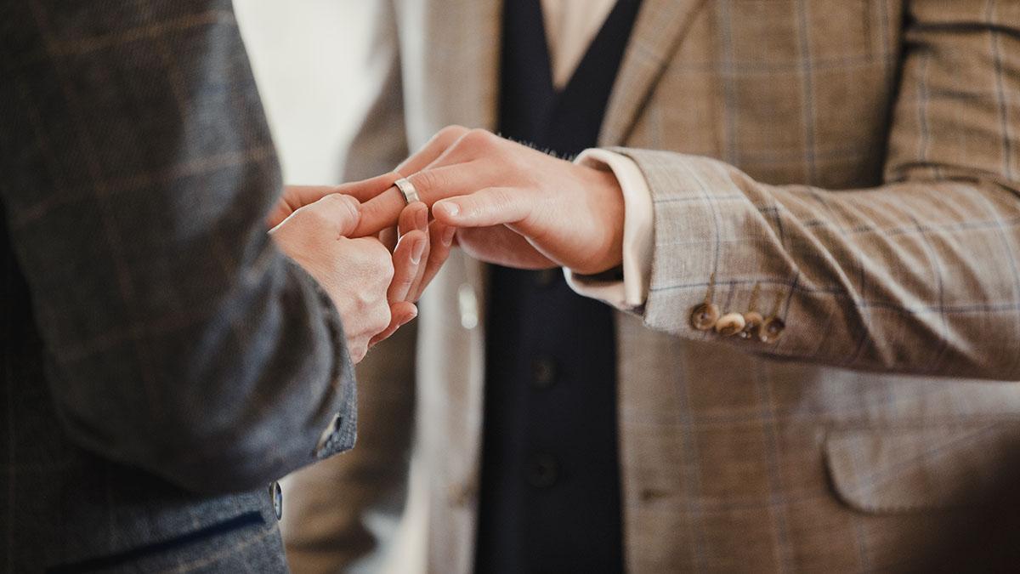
Give the depth of the spot at pixel (x=547, y=105) relative to the camera. [millimetres] Return JSON. Answer: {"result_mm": 1047}
i need the depth for the jacket cuff at pixel (x=338, y=380)
[millimetres] Return JSON. Answer: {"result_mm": 681}
What depth would a depth sensor at the camera report for the white shirt cuff at pixel (x=632, y=236), in millimetres? Return JSON. Answer: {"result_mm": 851}
For this image, determine the depth of the spot at pixel (x=1008, y=127). [millimetres] Return JSON. Answer: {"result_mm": 954}
Measure how far the white shirt cuff at pixel (x=632, y=236) and the jacket cuff at pixel (x=338, y=380) are from each other. [millimetres] Return JSON. Answer: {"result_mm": 253}
